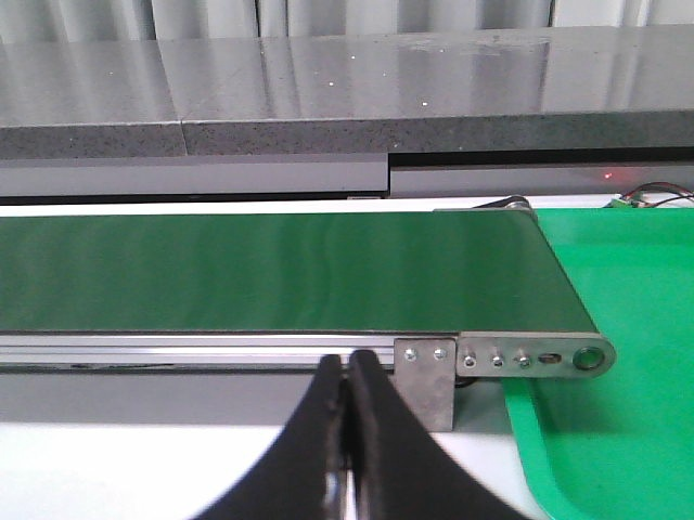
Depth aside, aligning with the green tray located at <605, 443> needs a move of 5.6 inches right and 5.4 inches down.
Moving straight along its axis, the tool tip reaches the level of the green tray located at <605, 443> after 5.8 inches.
